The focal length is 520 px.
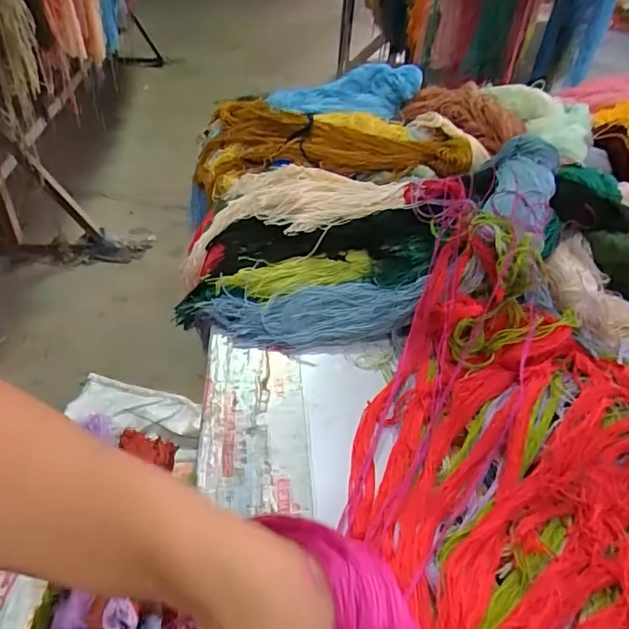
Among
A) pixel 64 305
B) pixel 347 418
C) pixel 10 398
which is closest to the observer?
pixel 10 398

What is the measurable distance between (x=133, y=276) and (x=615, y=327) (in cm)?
120.4

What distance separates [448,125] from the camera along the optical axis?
2.377ft

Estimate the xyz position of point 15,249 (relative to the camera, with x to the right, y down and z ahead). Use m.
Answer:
(-0.882, -0.191, 1.519)

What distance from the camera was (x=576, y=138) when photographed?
0.675 meters

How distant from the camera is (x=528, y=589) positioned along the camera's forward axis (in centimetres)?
30.1

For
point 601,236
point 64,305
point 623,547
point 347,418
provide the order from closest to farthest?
point 623,547
point 347,418
point 601,236
point 64,305

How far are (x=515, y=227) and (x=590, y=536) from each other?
10.45 inches

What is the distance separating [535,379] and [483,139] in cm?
44.1

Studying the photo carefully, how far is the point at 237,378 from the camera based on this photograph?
1.459ft

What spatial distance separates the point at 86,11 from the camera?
1561 millimetres

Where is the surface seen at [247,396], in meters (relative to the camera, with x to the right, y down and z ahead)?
(-0.056, 0.069, 0.433)

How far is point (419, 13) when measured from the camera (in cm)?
158.5

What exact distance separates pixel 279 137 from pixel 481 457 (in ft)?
1.644

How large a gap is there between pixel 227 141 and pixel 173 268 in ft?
2.281

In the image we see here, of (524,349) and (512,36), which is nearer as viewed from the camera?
(524,349)

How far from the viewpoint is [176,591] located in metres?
0.232

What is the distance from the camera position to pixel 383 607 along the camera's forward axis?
0.767 ft

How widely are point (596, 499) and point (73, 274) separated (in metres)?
1.377

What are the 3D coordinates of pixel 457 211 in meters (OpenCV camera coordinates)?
(0.140, -0.101, 0.506)

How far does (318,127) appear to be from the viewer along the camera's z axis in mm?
681
